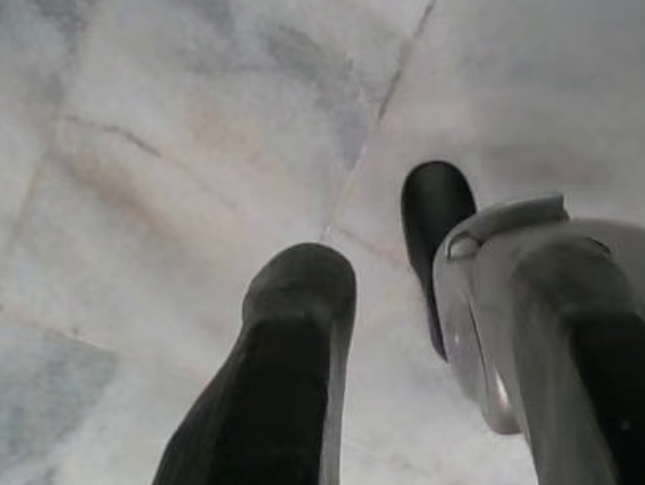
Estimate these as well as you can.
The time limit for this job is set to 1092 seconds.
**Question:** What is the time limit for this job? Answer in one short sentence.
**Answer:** The time limit is 1092 seconds.

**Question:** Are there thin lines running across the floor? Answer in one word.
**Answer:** Yes

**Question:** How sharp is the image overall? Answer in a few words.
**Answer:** Slightly soft and blurry

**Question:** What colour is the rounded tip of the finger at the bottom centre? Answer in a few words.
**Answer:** Dark grey to black

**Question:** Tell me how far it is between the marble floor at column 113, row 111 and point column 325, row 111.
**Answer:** Around 19.0 cm.

